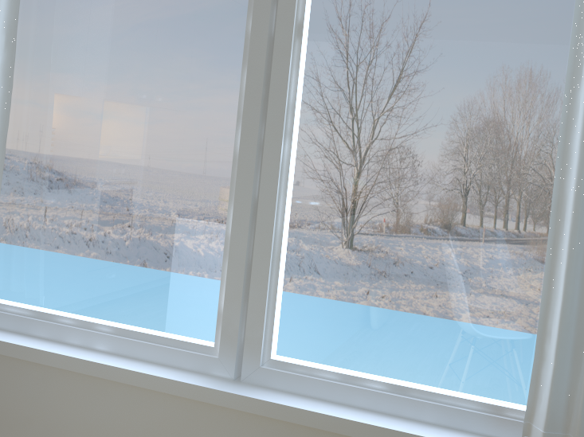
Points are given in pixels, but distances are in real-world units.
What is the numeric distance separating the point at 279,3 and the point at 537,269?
1181 millimetres

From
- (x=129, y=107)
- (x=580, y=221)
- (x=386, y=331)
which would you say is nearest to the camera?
(x=580, y=221)

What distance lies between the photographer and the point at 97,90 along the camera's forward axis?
8.54ft

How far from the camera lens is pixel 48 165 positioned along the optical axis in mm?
2696

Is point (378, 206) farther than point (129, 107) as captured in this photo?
No

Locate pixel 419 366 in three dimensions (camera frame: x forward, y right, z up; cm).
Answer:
(226, 40, -46)

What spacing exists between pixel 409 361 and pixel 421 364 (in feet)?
0.12

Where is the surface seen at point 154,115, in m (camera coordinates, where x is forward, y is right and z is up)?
(2.53, -0.50, 0.37)

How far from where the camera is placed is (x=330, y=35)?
7.50 ft

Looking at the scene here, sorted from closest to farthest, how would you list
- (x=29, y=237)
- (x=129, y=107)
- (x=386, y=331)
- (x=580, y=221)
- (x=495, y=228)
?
(x=580, y=221) → (x=495, y=228) → (x=386, y=331) → (x=129, y=107) → (x=29, y=237)

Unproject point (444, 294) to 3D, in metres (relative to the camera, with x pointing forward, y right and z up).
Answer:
(2.22, 0.48, -0.23)

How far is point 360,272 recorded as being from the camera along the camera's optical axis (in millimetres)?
2305

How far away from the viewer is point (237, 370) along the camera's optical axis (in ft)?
8.10

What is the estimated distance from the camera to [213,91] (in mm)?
2443

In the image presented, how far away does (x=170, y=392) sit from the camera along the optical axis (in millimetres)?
2407

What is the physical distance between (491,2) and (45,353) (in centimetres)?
193

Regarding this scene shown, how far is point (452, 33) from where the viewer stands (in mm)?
2151

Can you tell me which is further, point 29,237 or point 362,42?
point 29,237

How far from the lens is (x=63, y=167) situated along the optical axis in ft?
8.77

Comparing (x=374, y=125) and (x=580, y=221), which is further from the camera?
(x=374, y=125)

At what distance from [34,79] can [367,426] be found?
1.75 metres

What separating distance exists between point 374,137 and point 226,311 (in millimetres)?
775

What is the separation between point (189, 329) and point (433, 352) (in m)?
0.85
